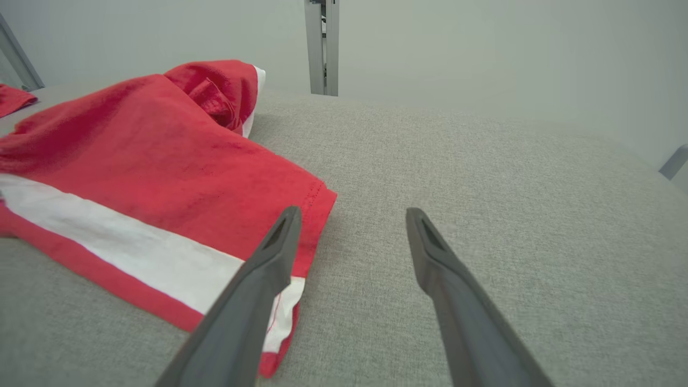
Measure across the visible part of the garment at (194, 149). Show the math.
True span ≈ 21.8 cm
Opposite edges: (116, 294), (242, 63)
Span in the image = sqrt((242 - 116)^2 + (294 - 63)^2) = 263 px
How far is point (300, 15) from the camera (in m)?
0.622
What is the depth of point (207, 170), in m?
0.188
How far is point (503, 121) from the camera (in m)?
0.376
